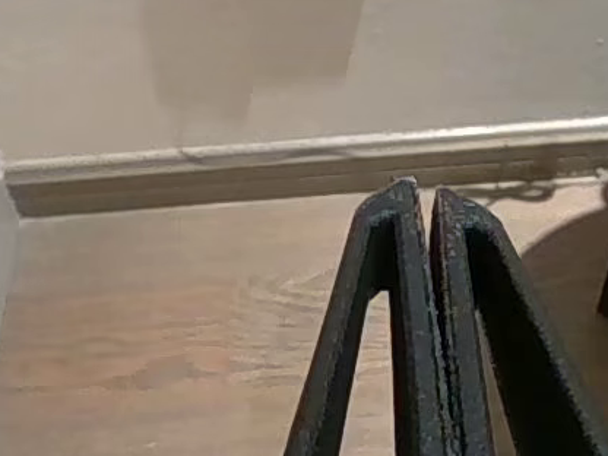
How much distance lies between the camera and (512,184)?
102.1 cm

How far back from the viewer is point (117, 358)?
0.915 m

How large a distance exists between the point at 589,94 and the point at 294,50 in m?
0.299

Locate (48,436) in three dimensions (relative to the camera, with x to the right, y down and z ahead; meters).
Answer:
(-0.230, 0.189, 0.869)

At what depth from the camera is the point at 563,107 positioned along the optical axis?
0.946m

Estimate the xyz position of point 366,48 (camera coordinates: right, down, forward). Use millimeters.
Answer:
(59, -165, 877)

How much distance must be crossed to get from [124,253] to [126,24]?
0.828 ft

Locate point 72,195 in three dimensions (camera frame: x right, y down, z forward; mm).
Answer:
(-239, -34, 1002)

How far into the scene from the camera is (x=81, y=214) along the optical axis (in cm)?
102.3

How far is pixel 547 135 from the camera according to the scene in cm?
97.1

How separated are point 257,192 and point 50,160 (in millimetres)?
214

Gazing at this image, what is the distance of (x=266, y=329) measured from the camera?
0.929 metres

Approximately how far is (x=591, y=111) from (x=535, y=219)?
0.413 feet

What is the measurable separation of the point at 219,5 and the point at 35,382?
1.280ft

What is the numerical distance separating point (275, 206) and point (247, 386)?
0.695 ft

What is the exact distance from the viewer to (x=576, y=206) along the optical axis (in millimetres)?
1001

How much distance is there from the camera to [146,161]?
0.982 metres

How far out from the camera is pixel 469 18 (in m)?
0.853
